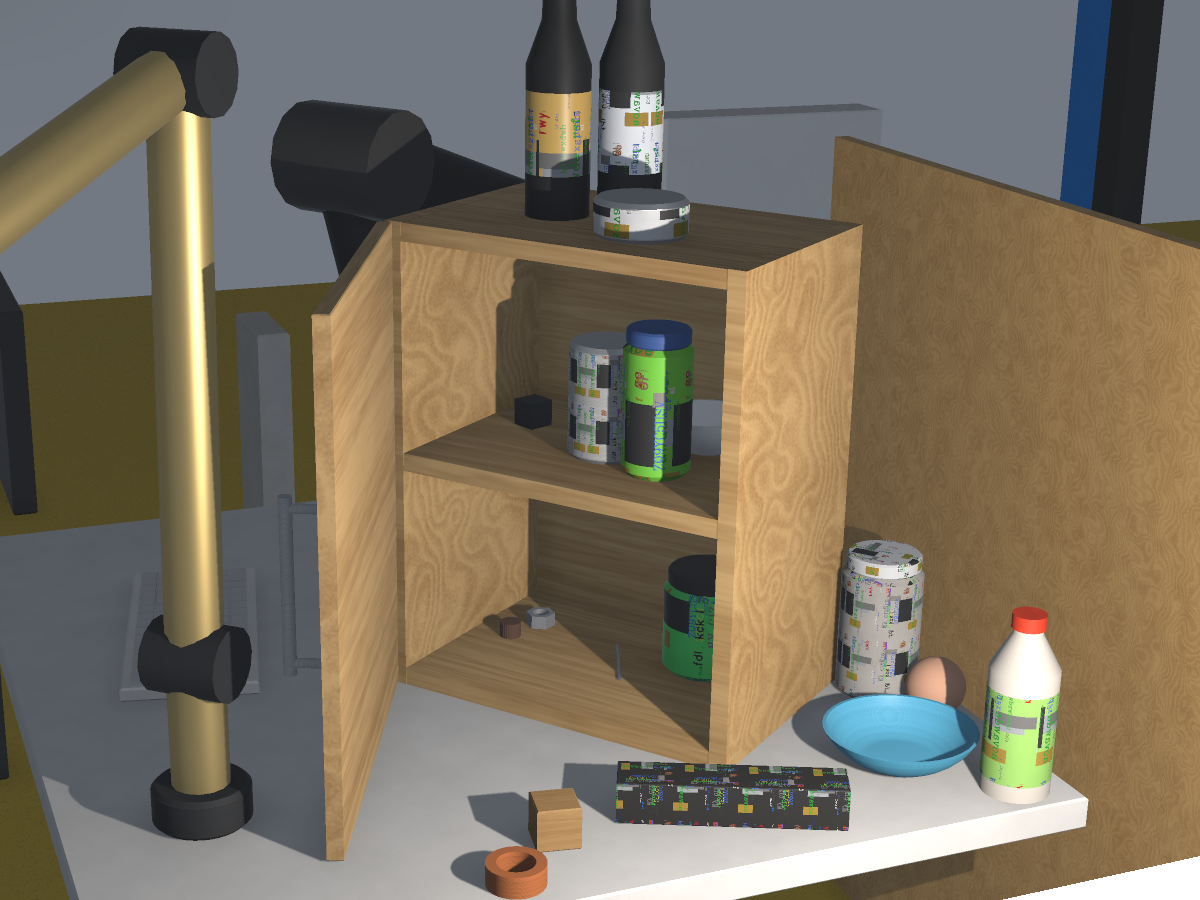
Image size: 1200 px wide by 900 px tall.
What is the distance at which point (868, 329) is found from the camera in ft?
8.23

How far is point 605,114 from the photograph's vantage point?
5.827 feet

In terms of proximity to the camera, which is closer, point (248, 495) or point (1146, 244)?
point (1146, 244)

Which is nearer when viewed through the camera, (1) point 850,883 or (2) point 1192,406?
(2) point 1192,406

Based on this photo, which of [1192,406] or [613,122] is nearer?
[613,122]

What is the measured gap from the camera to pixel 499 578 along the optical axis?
6.610 ft

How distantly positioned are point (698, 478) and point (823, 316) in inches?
7.26

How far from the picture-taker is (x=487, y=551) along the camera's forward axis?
1985 millimetres

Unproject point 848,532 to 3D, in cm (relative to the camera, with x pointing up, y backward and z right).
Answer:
(-11.1, -261.4, 33.3)

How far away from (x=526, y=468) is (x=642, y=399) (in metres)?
0.13

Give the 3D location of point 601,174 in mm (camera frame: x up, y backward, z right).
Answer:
(254, -1797, 1)

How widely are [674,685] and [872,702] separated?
190 mm

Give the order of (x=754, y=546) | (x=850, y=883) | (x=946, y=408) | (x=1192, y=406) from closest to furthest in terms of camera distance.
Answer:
(x=754, y=546) < (x=1192, y=406) < (x=946, y=408) < (x=850, y=883)

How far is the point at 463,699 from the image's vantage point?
6.117 ft

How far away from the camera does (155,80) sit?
140.0 centimetres

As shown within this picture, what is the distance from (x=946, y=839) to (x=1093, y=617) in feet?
1.81

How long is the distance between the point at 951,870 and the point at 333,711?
117.9cm

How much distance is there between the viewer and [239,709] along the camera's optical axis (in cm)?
183.6

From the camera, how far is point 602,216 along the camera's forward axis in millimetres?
1690

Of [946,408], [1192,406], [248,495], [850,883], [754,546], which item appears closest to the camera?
[754,546]

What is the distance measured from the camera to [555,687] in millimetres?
1855

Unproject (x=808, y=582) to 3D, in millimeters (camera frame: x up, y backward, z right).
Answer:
(-124, -1822, 195)

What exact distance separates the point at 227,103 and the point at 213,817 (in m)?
0.58
